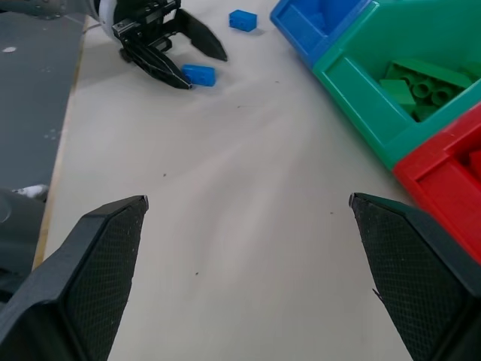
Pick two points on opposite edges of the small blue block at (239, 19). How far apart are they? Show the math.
Physical size ≈ 3.5 cm
Edges: (229, 17), (256, 24)
Apparent size = √((256 - 229)² + (24 - 17)²) = 28 px
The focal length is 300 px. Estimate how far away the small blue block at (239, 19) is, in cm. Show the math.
Distance from the camera = focal length · physical size / apparent size = 300 · 3.5 / 28 = 37.5 cm
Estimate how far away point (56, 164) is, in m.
0.220
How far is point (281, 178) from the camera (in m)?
0.212
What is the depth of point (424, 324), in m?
0.065
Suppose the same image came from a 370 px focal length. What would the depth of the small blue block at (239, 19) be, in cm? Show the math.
Distance from the camera = focal length · physical size / apparent size = 370 · 3.5 / 28 = 46.2 cm
